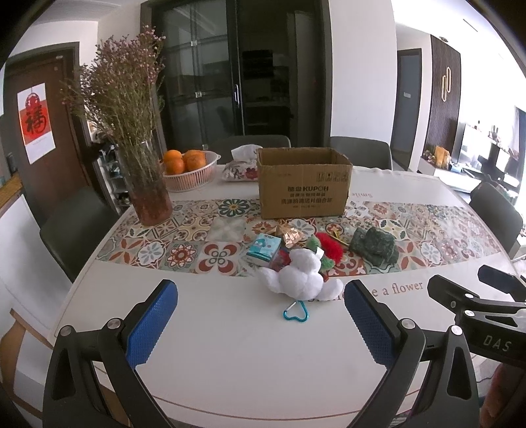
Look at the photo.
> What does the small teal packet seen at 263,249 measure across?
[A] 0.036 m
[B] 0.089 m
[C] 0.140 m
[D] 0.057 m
[D] 0.057 m
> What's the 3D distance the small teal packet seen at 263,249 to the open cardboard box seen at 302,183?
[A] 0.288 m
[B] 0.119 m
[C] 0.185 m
[C] 0.185 m
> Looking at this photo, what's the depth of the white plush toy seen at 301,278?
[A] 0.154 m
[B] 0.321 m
[B] 0.321 m
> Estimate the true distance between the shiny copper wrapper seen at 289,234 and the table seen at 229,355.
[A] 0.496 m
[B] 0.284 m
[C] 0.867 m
[B] 0.284 m
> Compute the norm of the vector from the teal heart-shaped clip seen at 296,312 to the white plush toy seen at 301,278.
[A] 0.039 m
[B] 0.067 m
[B] 0.067 m
